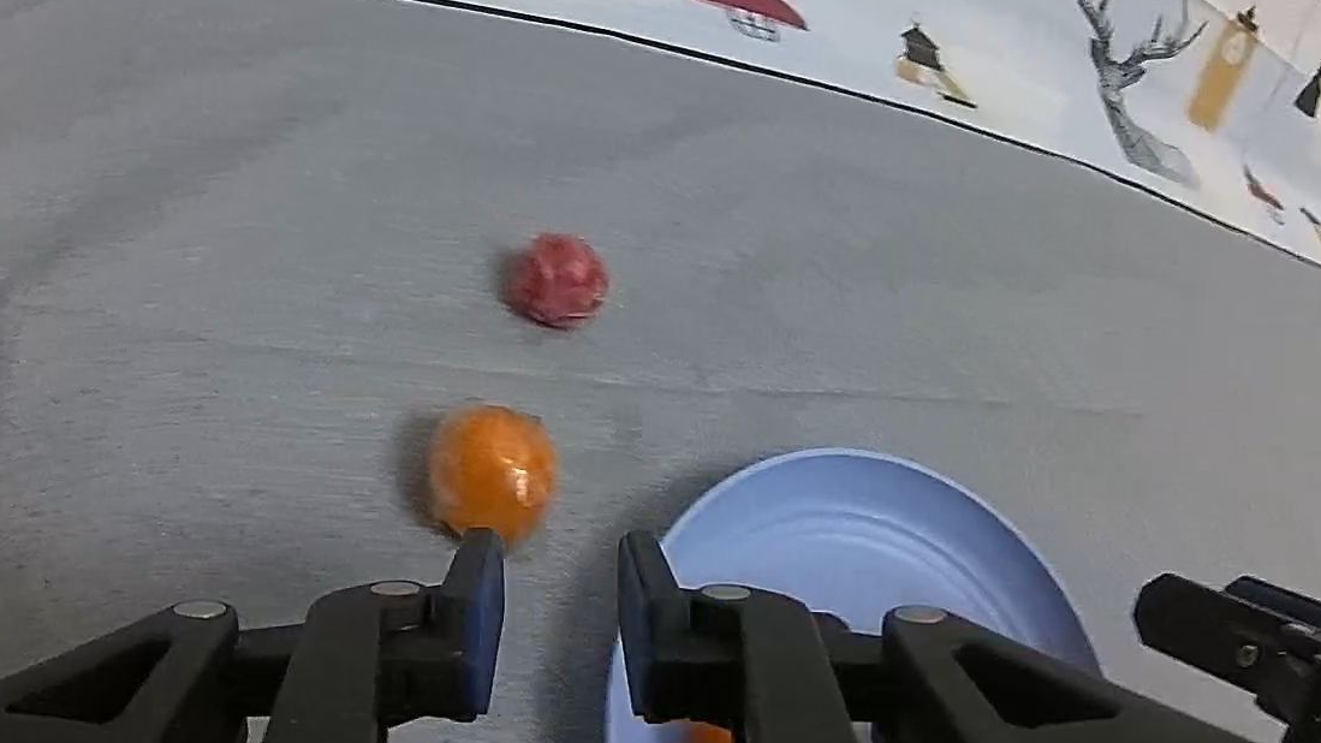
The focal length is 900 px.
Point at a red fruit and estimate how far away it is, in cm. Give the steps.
Pixel: (557, 286)
Edges: (518, 260), (602, 302)
Size in the image = √((602 − 518)² + (302 − 260)²) = 94 px
Physical size ≈ 3.3 cm
Distance = focal length × physical size / size in the image = 900 × 3.3 / 94 = 31.6 cm
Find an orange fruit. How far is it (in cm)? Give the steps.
Pixel: (489, 465)
Edges: (430, 459), (554, 485)
Size in the image = √((554 − 430)² + (485 − 459)²) = 127 px
Physical size ≈ 3.6 cm
Distance = focal length × physical size / size in the image = 900 × 3.6 / 127 = 25.5 cm
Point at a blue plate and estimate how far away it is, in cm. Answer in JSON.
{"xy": [844, 530], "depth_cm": 30.1}
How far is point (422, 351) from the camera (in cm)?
29.6
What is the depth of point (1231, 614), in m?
0.166
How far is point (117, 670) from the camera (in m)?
0.084
